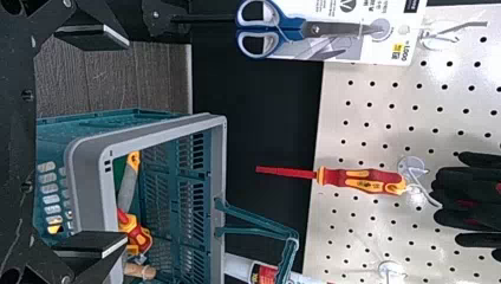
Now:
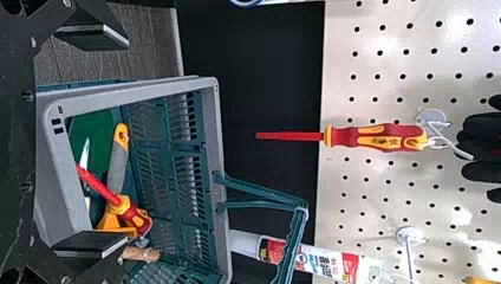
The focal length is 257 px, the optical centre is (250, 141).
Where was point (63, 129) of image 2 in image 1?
[110, 168]
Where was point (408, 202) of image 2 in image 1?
[390, 239]
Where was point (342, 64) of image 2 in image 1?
[336, 111]
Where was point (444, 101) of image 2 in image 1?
[423, 151]
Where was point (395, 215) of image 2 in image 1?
[378, 250]
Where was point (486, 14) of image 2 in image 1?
[458, 82]
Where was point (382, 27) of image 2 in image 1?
[372, 83]
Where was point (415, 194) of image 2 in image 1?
[396, 232]
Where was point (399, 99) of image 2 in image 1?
[385, 146]
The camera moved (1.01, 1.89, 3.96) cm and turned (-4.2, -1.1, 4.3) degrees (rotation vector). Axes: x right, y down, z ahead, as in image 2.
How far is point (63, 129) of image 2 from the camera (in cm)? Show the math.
Match in image 1: (110, 168)
Lens distortion: small
Without the rotation = (110, 168) rotated by (4.2, 1.1, -4.3) degrees = (119, 159)
Disparity in x = 119 - 63 = 56 px
Pixels from centre = 119 - 250 = -131 px
Depth = (focal length × move right - pixels from centre × move ahead) / disparity = (257 × 1.01 - (-131) × 3.96) / 56 = (259.57 - (-518.76)) / 56 = 778.33 / 56 = 13.9 cm
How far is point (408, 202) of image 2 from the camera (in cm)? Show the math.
Match in image 1: (390, 239)
Lens distortion: small
Without the rotation = (390, 239) rotated by (4.2, 1.1, -4.3) degrees = (399, 208)
Disparity in x = 399 - 408 = -9 px, too small to triangulate
Estimated depth ≈ 36.6 cm
